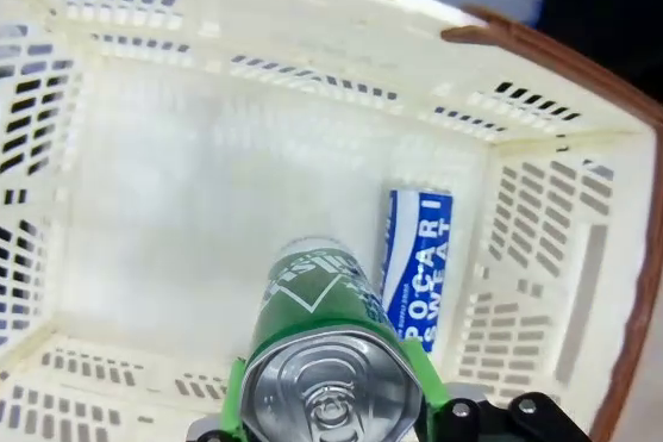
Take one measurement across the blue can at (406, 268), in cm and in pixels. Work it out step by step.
Real size ≈ 5.1 cm
Endpoints: (382, 266), (445, 273)
Size in pixels = √((445 − 382)² + (273 − 266)²) = 63 px
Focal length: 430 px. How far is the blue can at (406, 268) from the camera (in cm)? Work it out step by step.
Depth = focal length × real size / size in pixels = 430 × 5.1 / 63 = 34.8 cm
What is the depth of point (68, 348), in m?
0.30
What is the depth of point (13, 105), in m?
0.20
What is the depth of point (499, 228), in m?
0.35
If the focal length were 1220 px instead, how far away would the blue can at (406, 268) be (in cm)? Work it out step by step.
Depth = focal length × real size / size in pixels = 1220 × 5.1 / 63 = 98.8 cm
